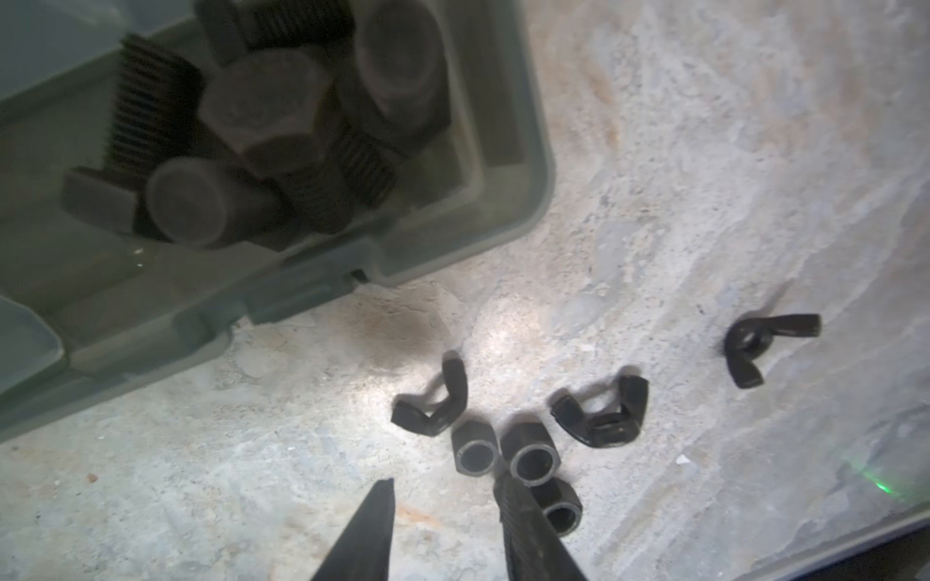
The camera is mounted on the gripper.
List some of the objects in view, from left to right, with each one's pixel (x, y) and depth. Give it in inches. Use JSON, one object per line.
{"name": "dark metal bolt", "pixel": [158, 91], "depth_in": 2.9}
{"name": "metal hex nut", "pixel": [476, 452], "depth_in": 5.1}
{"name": "metal hex nut", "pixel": [531, 454], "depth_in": 5.2}
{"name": "metal hex nut", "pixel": [558, 500], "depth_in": 5.4}

